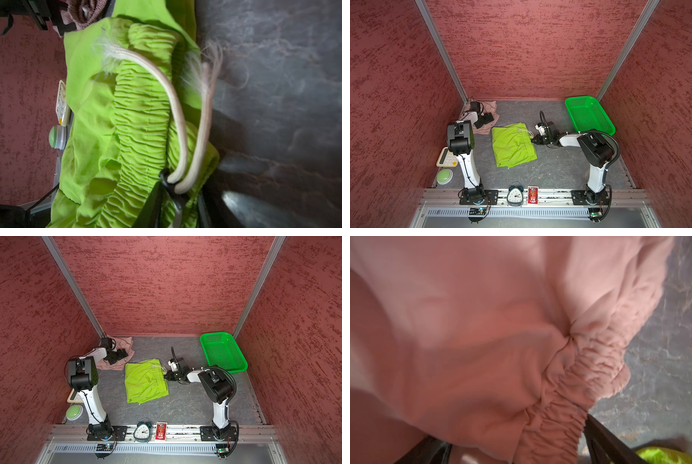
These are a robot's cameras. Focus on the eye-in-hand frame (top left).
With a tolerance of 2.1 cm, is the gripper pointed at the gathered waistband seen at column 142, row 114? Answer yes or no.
No.
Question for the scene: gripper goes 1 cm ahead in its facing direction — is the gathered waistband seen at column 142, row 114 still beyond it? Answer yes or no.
Yes.
